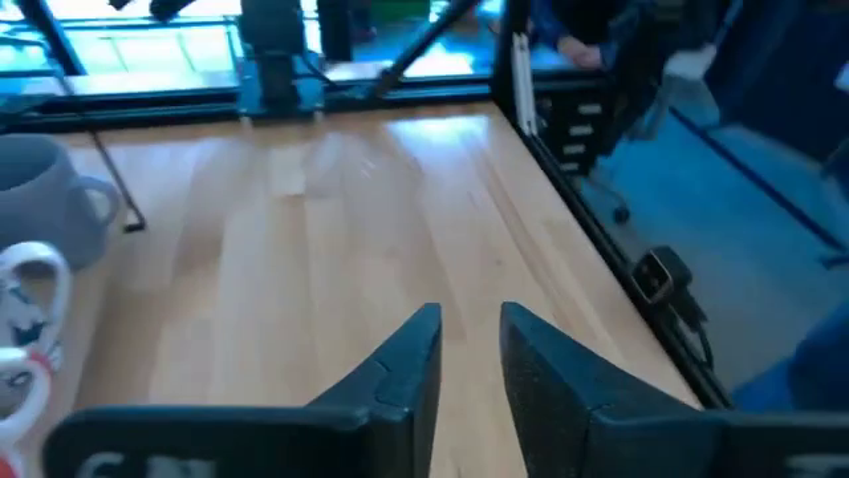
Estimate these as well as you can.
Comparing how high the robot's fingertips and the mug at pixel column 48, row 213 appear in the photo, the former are lower.
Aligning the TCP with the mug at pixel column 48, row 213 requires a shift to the left.
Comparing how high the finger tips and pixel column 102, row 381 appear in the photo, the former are higher.
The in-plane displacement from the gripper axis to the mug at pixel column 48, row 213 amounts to 12.3 inches left and 1.5 inches down.
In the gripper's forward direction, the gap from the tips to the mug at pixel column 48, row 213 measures 9.0 inches.
